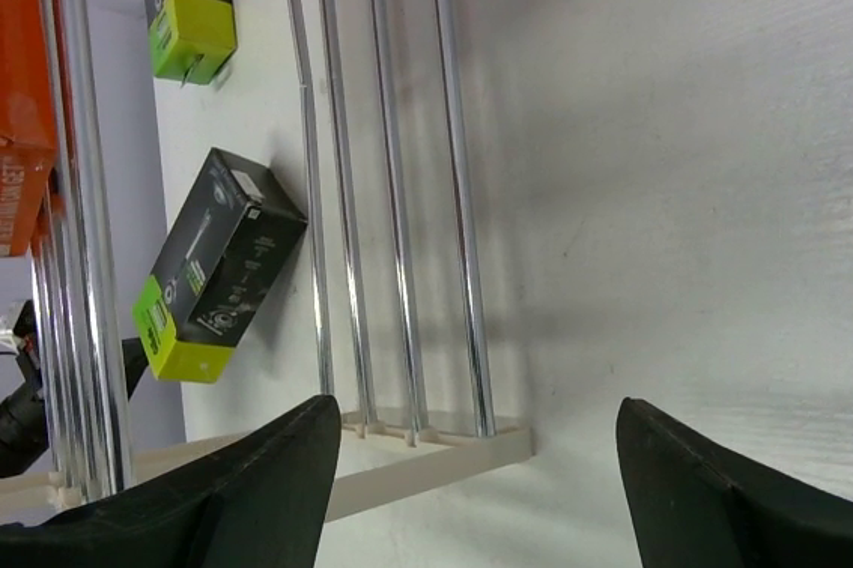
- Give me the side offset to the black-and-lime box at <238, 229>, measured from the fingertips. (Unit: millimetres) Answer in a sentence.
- Relative to the jaws, the side-to-side position of the black-and-lime box at <238, 229> is 183mm left.
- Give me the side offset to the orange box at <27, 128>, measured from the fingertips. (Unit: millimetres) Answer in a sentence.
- Relative to the jaws, the side-to-side position of the orange box at <27, 128> is 136mm left.
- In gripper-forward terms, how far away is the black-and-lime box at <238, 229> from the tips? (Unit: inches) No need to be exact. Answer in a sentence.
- The forward distance from the fingertips along the tool axis to the black-and-lime box at <238, 229> is 11in.
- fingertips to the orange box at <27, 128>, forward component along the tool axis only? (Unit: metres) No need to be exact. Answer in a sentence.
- The forward offset of the orange box at <27, 128> from the gripper's fingertips along the gripper's axis is 0.08m.
